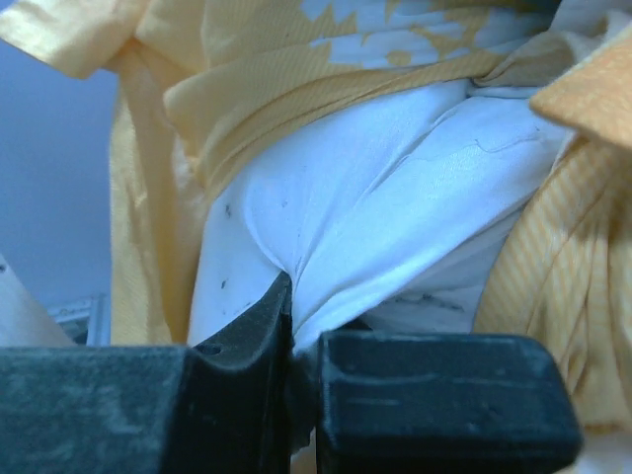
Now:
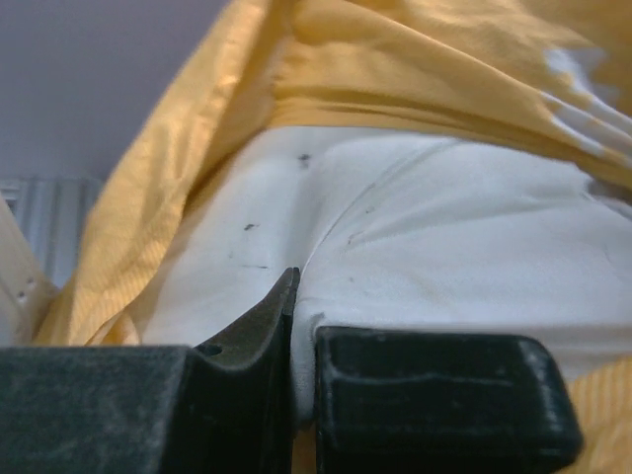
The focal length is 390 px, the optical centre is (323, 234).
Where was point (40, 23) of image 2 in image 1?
[91, 171]
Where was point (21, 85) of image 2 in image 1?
[83, 221]
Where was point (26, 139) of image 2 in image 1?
[91, 263]
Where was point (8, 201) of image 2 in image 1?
[83, 318]
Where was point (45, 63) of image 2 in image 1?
[98, 200]
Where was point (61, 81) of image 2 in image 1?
[111, 210]
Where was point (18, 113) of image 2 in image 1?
[83, 243]
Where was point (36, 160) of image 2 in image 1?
[100, 279]
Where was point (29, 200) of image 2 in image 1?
[98, 314]
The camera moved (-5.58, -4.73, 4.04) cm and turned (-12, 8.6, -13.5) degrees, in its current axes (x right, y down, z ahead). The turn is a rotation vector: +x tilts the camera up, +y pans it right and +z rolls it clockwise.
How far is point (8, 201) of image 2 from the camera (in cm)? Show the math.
In image 1: (83, 318)
Lens distortion: small
With the camera's turn undone = (83, 318) rotated by (12, -8.6, 13.5) degrees = (-9, 169)
Disparity in y = 169 - 201 = -32 px
Pixels from centre = 169 - 234 = -65 px
Depth = (focal length * move down - pixels from centre * move ahead) / disparity = (390 * (-4.73) - (-65) * 4.04) / (-32) = (-1844.7 - (-262.6)) / (-32) = -1582.1 / (-32) = 49.4 cm
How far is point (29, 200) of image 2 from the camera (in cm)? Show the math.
In image 1: (98, 314)
Lens distortion: small
With the camera's turn undone = (98, 314) rotated by (12, -8.6, 13.5) degrees = (10, 169)
Disparity in y = 169 - 200 = -31 px
Pixels from centre = 169 - 234 = -65 px
Depth = (focal length * move down - pixels from centre * move ahead) / disparity = (390 * (-4.73) - (-65) * 4.04) / (-31) = (-1844.7 - (-262.6)) / (-31) = -1582.1 / (-31) = 51.0 cm
